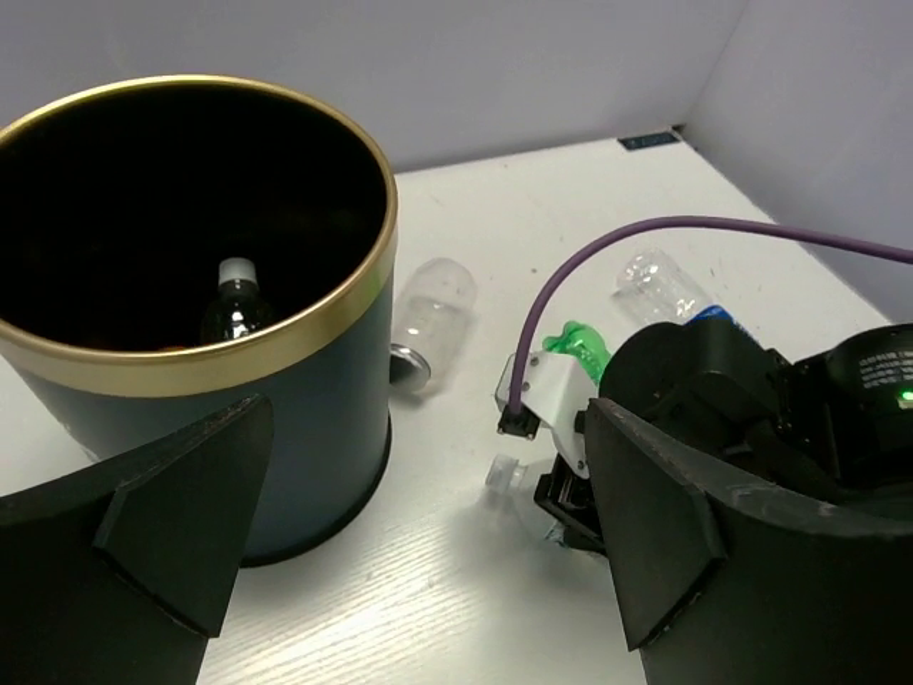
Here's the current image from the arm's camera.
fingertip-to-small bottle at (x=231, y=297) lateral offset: left by 16.7 centimeters
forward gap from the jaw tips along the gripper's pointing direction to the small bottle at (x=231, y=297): 23.0 centimeters
